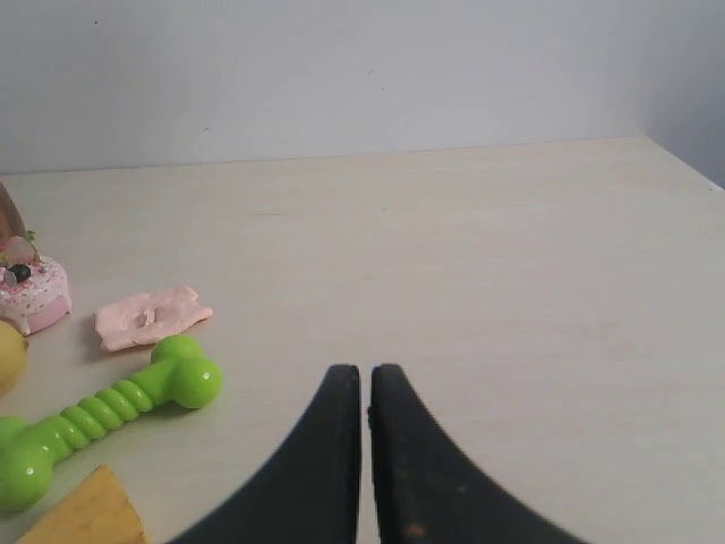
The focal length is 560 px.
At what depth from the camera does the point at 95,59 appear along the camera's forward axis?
60.4 centimetres

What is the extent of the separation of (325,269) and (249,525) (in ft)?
1.38

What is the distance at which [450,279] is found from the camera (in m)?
0.46

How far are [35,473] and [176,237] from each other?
278 millimetres

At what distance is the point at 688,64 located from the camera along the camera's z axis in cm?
65.2

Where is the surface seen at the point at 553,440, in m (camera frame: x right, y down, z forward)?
(0.111, 0.110, 0.325)

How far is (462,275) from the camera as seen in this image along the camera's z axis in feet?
1.53

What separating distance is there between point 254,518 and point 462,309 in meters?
0.38

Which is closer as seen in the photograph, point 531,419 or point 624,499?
point 624,499

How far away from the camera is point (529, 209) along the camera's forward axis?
559mm

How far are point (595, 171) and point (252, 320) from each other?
42.2cm

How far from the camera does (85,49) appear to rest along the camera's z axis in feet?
1.96

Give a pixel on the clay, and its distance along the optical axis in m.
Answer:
(153, 316), 0.427 m

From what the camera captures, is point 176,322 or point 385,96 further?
point 385,96

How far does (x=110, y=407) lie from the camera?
1.082 feet

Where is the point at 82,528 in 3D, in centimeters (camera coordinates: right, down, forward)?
(-12.8, 12.8, 25.9)

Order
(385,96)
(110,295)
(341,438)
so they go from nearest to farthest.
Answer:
(341,438) → (110,295) → (385,96)

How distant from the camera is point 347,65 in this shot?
24.63 inches
